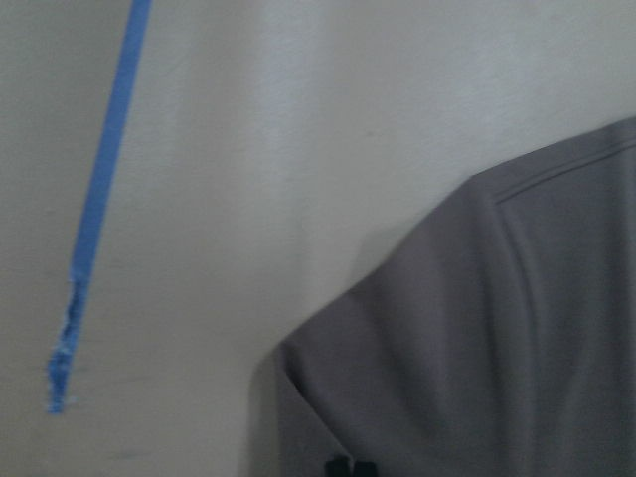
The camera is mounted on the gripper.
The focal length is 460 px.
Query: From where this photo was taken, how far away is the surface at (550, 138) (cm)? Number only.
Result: 25.6
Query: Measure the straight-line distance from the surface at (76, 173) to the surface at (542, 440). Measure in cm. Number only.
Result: 25.3
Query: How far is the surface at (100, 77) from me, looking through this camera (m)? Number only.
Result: 0.226
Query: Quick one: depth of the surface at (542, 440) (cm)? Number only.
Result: 21.8
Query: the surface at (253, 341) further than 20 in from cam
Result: No
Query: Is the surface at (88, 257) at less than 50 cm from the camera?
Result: Yes
